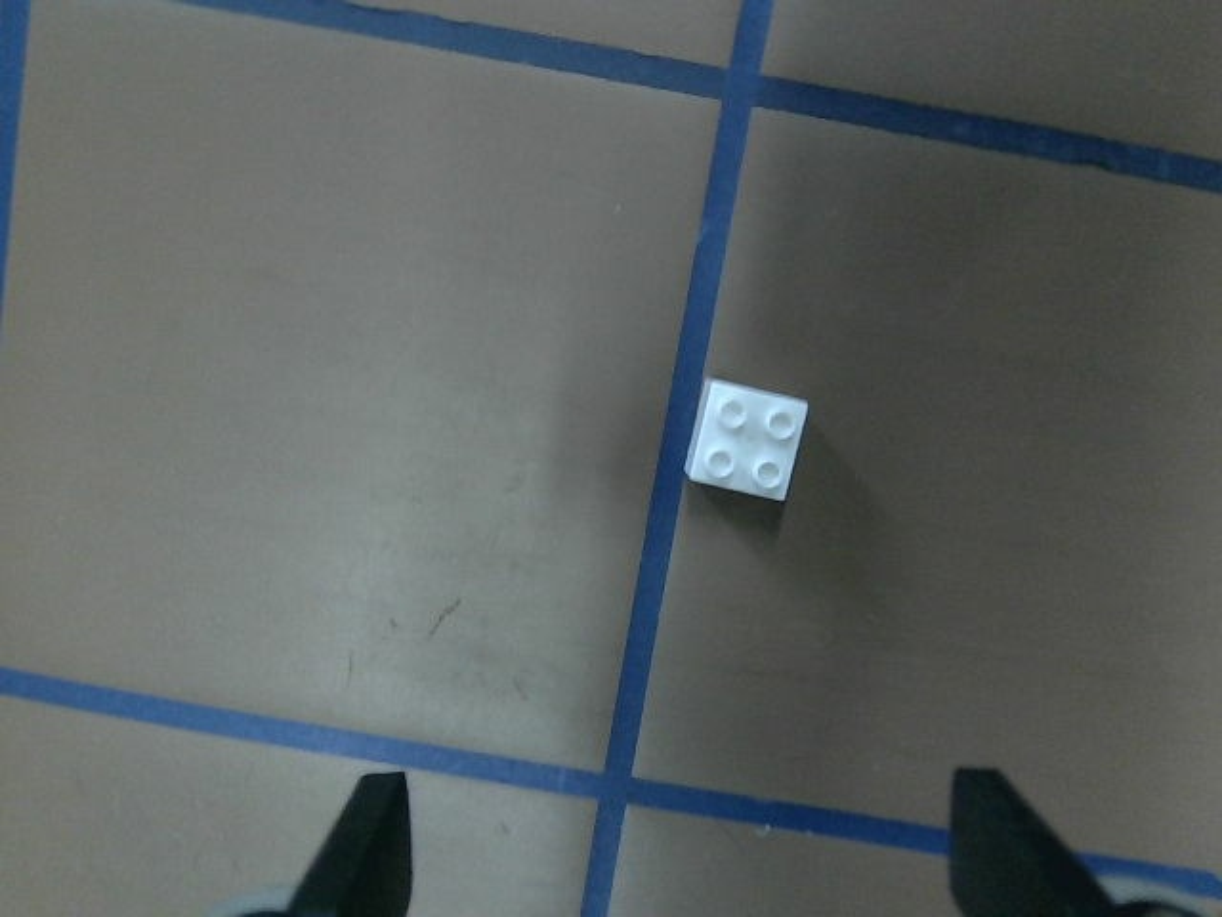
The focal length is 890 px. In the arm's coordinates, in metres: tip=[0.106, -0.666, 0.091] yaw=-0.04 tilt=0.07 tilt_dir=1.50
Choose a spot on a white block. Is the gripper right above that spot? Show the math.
White block: at (749, 428)
Where the gripper would land: (656, 619)
Error right in the picture ≈ 0.029 m
Error up in the picture ≈ 0.062 m
Picture right, in the arm's axes = (cos(yaw), sin(yaw)) = (cos(-0.04), sin(-0.04)) = (0.999, -0.040)
Picture up, in the arm's axes = (-sin(yaw), cos(yaw)) = (0.040, 0.999)
Move = error right × picture right + error up × picture up = 0.029 × (0.999, -0.040) + 0.062 × (0.040, 0.999) = (0.031, 0.061) m
Goal = tip + move = (0.106, -0.666) + (0.031, 0.061) = (0.137, -0.605) m
Distance to move = √(0.031² + 0.061²) = 0.068 m
Lined up (within 0.02 m)? 0.068 ≥ 0.02, so no
